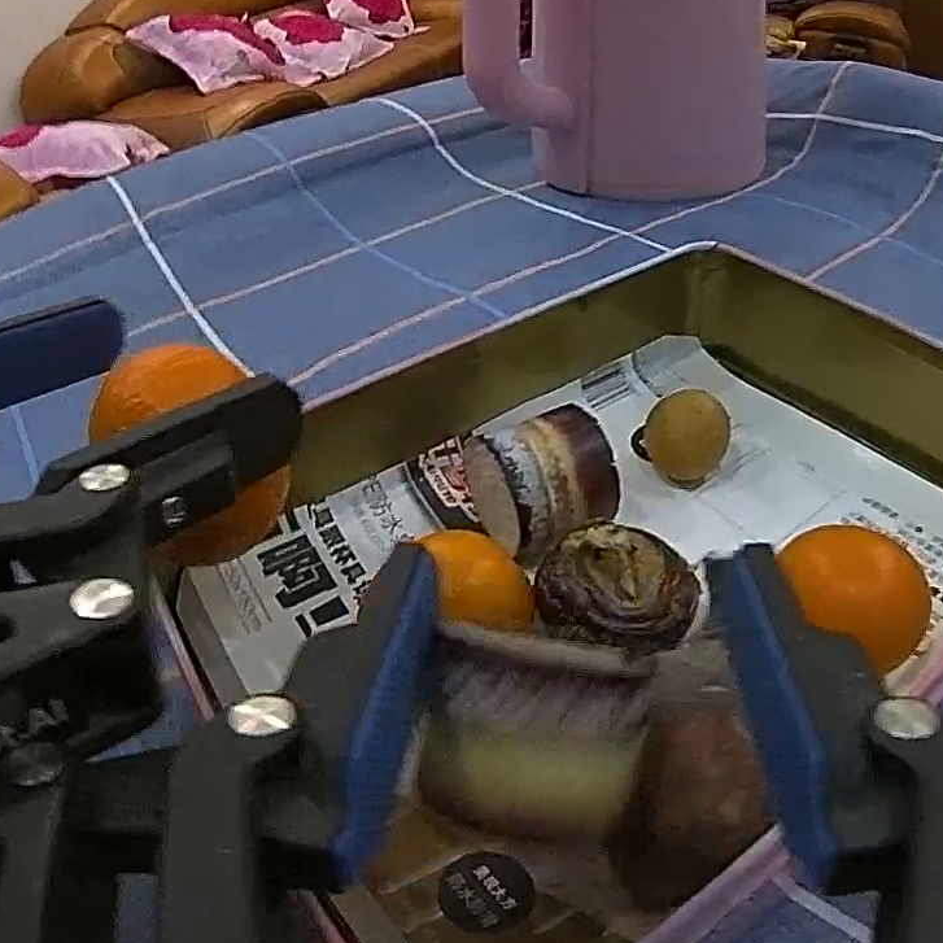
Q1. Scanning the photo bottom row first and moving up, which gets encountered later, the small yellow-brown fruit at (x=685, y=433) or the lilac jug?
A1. The lilac jug

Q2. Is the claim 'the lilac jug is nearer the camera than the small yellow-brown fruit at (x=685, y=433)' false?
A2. Yes

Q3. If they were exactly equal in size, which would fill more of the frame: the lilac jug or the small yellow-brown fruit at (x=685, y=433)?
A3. The small yellow-brown fruit

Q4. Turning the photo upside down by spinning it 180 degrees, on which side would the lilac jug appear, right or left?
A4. Left

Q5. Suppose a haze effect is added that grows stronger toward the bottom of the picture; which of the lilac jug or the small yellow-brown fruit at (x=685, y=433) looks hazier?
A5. The small yellow-brown fruit

